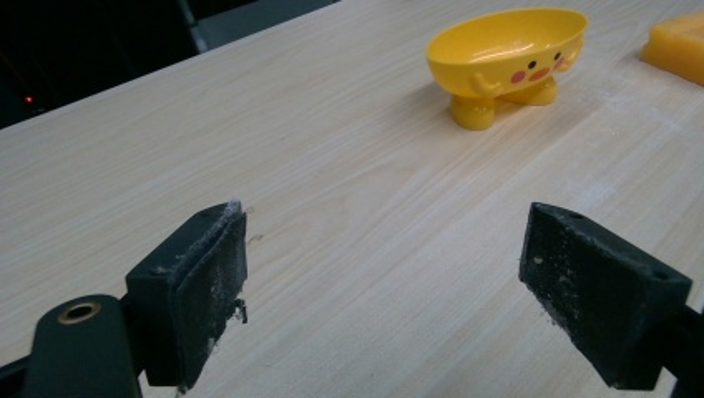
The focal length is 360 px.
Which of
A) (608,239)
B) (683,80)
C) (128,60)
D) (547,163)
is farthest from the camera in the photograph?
(128,60)

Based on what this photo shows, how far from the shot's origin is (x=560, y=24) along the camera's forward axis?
27.2cm

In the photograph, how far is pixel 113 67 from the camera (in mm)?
975

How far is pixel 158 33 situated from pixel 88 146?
0.859 meters

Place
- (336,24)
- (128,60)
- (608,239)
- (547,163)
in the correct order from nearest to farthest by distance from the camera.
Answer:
(608,239) → (547,163) → (336,24) → (128,60)

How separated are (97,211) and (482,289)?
0.270 metres

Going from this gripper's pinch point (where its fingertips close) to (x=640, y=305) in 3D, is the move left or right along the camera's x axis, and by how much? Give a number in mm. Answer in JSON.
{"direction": "right", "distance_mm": 42}

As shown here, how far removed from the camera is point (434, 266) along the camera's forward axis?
0.197 metres

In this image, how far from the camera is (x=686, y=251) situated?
18.4 cm

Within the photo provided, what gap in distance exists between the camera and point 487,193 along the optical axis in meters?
0.230

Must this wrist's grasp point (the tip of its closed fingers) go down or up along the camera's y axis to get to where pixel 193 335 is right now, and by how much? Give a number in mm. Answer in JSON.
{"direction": "down", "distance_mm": 20}

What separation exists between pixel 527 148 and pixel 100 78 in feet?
3.663

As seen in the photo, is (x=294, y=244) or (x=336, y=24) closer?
(x=294, y=244)

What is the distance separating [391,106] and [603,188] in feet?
0.559

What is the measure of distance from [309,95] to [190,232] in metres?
0.290

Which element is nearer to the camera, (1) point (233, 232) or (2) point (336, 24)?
(1) point (233, 232)

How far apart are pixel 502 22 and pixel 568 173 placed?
14.2 centimetres

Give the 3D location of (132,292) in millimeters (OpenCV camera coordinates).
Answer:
(-39, 17, 64)

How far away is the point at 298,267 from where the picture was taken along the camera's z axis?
207 mm

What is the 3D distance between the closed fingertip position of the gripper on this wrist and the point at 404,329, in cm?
8.6

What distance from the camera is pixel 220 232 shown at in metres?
0.081

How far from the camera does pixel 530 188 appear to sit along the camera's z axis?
0.228m

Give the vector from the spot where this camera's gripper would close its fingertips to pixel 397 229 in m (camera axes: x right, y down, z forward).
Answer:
(0.018, 0.012, 0.106)

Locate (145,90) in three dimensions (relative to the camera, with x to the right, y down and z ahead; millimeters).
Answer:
(-229, -121, 399)

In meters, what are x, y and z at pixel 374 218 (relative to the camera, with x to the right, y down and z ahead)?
(0.015, 0.012, 0.227)

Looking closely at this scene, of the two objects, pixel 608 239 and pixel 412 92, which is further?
pixel 412 92

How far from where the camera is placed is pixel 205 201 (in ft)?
0.843
